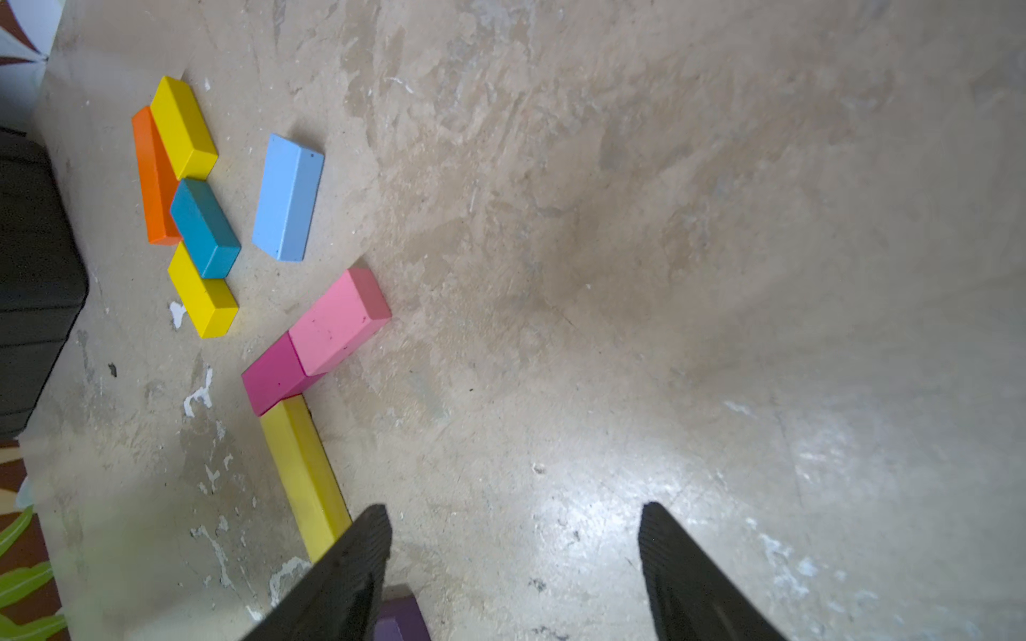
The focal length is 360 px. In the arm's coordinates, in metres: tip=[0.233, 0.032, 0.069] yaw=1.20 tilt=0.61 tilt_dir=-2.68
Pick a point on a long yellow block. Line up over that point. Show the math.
Long yellow block: at (290, 432)
Going straight down, the gripper lands at: (580, 440)
Gap right in the image ≈ -0.171 m
Gap up in the image ≈ -0.021 m (measured parallel to the ground, though from here the point appears above the landing spot)
Image right, in the arm's axes = (cos(yaw), sin(yaw)) = (cos(1.20), sin(1.20)) = (0.362, 0.932)
Image up, in the arm's axes = (-sin(yaw), cos(yaw)) = (-0.932, 0.362)
Move = gap right × image right + gap up × image up = -0.171 × (0.362, 0.932) + (-0.021) × (-0.932, 0.362) = (-0.042, -0.167) m
Target = tip + move = (0.233, 0.032) + (-0.042, -0.167) = (0.191, -0.135) m
Length of the move = √((-0.042)² + (-0.167)²) = 0.172 m
Lined up already (within 0.02 m)? 0.172 ≥ 0.02, so no
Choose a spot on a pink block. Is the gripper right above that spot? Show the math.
Pink block: at (350, 312)
Going straight down, the gripper lands at: (580, 440)
Gap right in the image ≈ -0.114 m
Gap up in the image ≈ 0.047 m
Image right, in the arm's axes = (cos(yaw), sin(yaw)) = (cos(1.20), sin(1.20)) = (0.362, 0.932)
Image up, in the arm's axes = (-sin(yaw), cos(yaw)) = (-0.932, 0.362)
Move = gap right × image right + gap up × image up = -0.114 × (0.362, 0.932) + 0.047 × (-0.932, 0.362) = (-0.085, -0.089) m
Target = tip + move = (0.233, 0.032) + (-0.085, -0.089) = (0.148, -0.057) m
Length of the move = √((-0.085)² + (-0.089)²) = 0.123 m
Lined up (within 0.02 m)? 0.123 ≥ 0.02, so no
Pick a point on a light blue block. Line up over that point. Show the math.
Light blue block: at (294, 165)
Going straight down, the gripper lands at: (580, 440)
Gap right in the image ≈ -0.152 m
Gap up in the image ≈ 0.119 m
Image right, in the arm's axes = (cos(yaw), sin(yaw)) = (cos(1.20), sin(1.20)) = (0.362, 0.932)
Image up, in the arm's axes = (-sin(yaw), cos(yaw)) = (-0.932, 0.362)
Move = gap right × image right + gap up × image up = -0.152 × (0.362, 0.932) + 0.119 × (-0.932, 0.362) = (-0.166, -0.099) m
Target = tip + move = (0.233, 0.032) + (-0.166, -0.099) = (0.067, -0.067) m
Length of the move = √((-0.166)² + (-0.099)²) = 0.193 m
Lined up already (within 0.02 m)? 0.193 ≥ 0.02, so no
